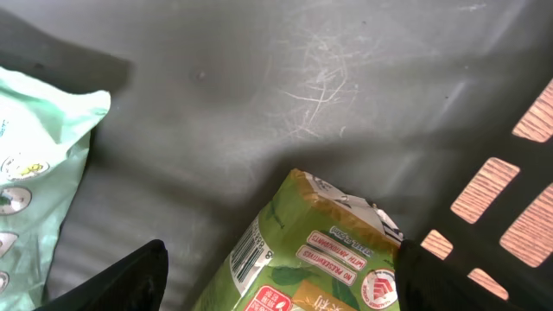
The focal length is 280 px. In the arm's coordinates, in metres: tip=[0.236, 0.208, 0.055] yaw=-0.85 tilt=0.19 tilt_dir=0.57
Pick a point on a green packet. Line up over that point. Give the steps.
Green packet: at (309, 260)
Spot straight below the gripper: (274, 255)
Error right in the image ≈ 0.011 m
Error up in the image ≈ 0.005 m
Image right, in the arm's axes = (cos(yaw), sin(yaw)) = (cos(-0.85), sin(-0.85)) = (0.660, -0.751)
Image up, in the arm's axes = (-sin(yaw), cos(yaw)) = (0.751, 0.660)
Move = error right * image right + error up * image up = 0.011 * (0.660, -0.751) + 0.005 * (0.751, 0.660) = (0.011, -0.005) m
Goal = tip + move = (0.236, 0.208) + (0.011, -0.005) = (0.247, 0.203) m
Distance to move = sqrt(0.011^2 + (-0.005)^2) = 0.012 m
Lined up before the move (within 0.02 m)? 0.012 < 0.02, so yes
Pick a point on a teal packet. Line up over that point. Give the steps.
Teal packet: at (48, 117)
Spot straight below the gripper: (274, 255)
Error right in the image ≈ -0.080 m
Error up in the image ≈ 0.044 m
Image right, in the arm's axes = (cos(yaw), sin(yaw)) = (cos(-0.85), sin(-0.85)) = (0.660, -0.751)
Image up, in the arm's axes = (-sin(yaw), cos(yaw)) = (0.751, 0.660)
Move = error right * image right + error up * image up = -0.080 * (0.660, -0.751) + 0.044 * (0.751, 0.660) = (-0.020, 0.089) m
Goal = tip + move = (0.236, 0.208) + (-0.020, 0.089) = (0.216, 0.297) m
Distance to move = sqrt((-0.020)^2 + 0.089^2) = 0.091 m
Lined up before the move (within 0.02 m)? 0.091 >= 0.02, so no
